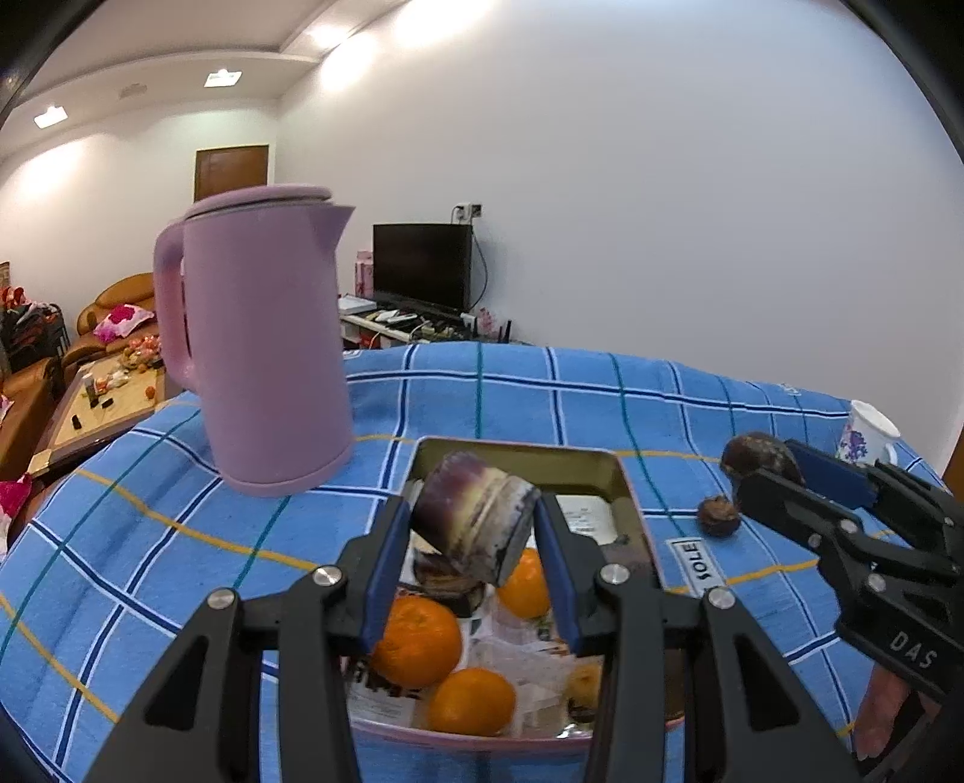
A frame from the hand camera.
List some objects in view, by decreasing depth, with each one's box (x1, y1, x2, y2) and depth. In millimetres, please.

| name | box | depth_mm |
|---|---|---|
| brown wooden door | [195, 145, 269, 201] | 2551 |
| black television | [374, 223, 472, 313] | 1845 |
| pink electric kettle | [154, 186, 354, 496] | 191 |
| orange tangerine | [496, 549, 551, 620] | 174 |
| orange tangerine | [370, 596, 462, 689] | 134 |
| orange tangerine | [428, 668, 516, 737] | 115 |

